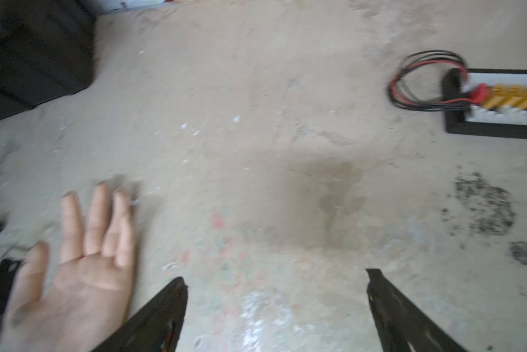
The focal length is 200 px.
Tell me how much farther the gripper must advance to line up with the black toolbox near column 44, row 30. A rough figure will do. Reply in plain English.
Approximately 23 cm.
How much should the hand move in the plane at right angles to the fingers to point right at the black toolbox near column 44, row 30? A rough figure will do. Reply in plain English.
Go 30 cm to the left and 13 cm up.
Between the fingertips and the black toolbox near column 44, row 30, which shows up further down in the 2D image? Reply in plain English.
The fingertips are further down in the 2D image.
